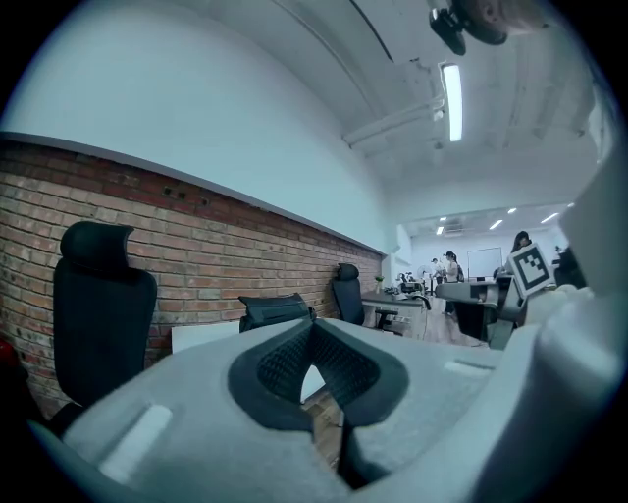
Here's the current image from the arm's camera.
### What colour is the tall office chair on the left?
Black

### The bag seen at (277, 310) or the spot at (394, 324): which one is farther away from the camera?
In terms of distance to the camera, between the bag seen at (277, 310) and the spot at (394, 324) the larger belongs to the spot at (394, 324).

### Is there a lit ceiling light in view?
Yes, there is.

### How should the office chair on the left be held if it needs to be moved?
Firmly by its backrest, pushing slowly

